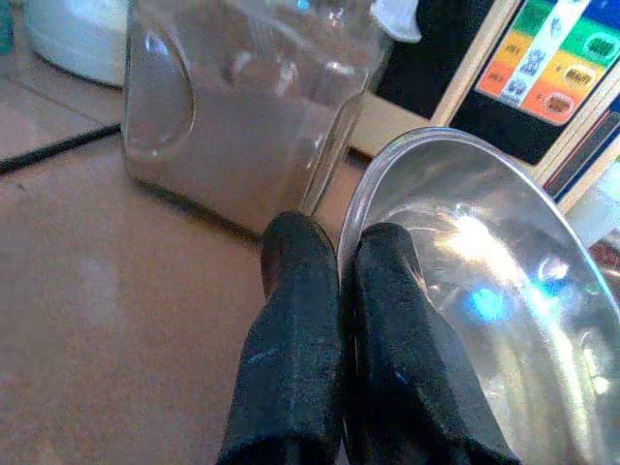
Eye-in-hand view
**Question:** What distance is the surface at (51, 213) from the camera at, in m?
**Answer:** 0.192

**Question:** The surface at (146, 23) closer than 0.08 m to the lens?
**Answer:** no

